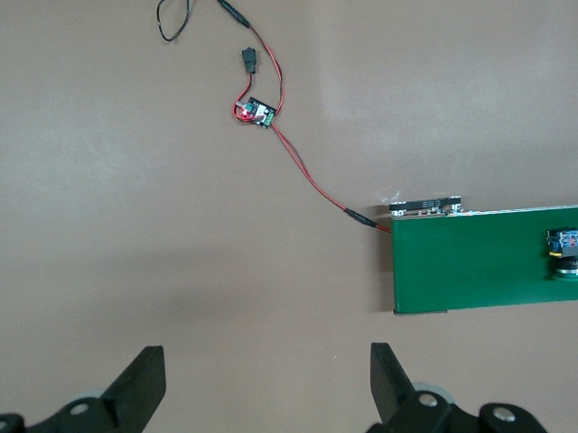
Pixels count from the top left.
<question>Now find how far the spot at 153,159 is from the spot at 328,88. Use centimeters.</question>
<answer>31.6 cm</answer>
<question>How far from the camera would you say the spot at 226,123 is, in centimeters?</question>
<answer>58.5 cm</answer>
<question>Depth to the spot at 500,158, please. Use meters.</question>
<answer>0.585 m</answer>
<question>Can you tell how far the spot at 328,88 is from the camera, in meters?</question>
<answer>0.576 m</answer>
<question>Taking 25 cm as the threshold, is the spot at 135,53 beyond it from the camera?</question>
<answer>yes</answer>
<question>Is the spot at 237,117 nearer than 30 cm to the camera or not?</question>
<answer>no</answer>
